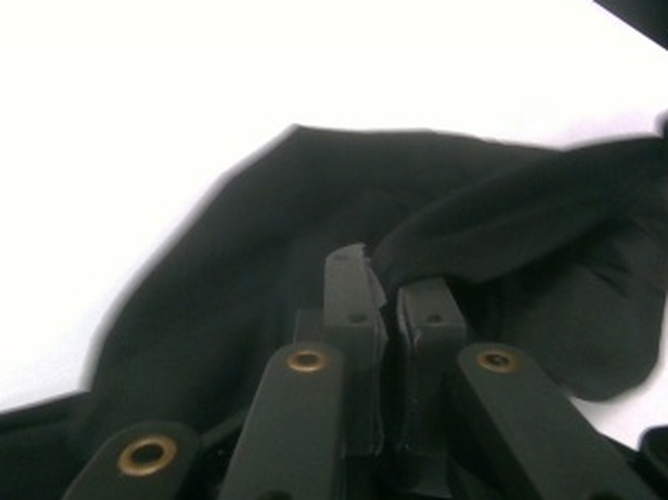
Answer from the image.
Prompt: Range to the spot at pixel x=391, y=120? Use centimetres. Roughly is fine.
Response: 29

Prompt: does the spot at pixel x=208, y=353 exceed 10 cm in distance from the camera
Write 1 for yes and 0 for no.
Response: 1

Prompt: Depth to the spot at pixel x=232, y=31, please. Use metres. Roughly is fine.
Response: 0.30

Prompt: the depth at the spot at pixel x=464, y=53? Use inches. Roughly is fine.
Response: 14

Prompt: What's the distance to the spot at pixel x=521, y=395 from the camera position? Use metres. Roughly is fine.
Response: 0.06

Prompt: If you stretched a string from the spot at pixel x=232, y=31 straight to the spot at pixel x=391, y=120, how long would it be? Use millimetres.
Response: 114

